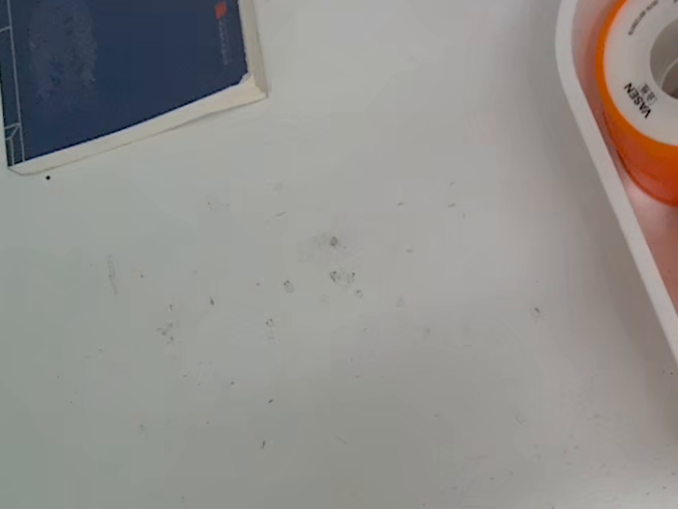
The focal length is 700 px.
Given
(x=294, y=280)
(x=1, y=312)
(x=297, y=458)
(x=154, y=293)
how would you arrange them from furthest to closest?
(x=1, y=312) > (x=154, y=293) > (x=294, y=280) > (x=297, y=458)

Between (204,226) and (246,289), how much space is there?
37 millimetres

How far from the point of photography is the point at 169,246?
370mm

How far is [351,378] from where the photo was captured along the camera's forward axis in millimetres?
314

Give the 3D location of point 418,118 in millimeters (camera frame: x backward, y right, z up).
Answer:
(-332, 38, 56)

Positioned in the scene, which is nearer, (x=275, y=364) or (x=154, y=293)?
(x=275, y=364)

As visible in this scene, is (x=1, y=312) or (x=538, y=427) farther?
(x=1, y=312)

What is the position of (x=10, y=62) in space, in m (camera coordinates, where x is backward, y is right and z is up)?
(-0.431, -0.146, 0.082)

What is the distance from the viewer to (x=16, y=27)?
43.5 centimetres

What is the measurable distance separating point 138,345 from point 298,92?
130 mm

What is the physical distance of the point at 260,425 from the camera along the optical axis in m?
0.327

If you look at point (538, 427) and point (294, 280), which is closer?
point (538, 427)

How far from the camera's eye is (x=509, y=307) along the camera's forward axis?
0.290 m

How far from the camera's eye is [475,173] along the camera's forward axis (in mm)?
313

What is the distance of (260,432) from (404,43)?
17.6 centimetres

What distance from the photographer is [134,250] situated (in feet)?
1.240

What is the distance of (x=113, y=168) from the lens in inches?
15.55

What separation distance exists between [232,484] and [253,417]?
0.093 ft

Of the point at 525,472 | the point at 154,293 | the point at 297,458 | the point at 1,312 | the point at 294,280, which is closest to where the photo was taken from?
the point at 525,472

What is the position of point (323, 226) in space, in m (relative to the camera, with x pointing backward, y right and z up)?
(-0.339, -0.003, 0.010)

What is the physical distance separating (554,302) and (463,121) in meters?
0.089

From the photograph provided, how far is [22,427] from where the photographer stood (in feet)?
1.244

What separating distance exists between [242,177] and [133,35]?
0.284 ft
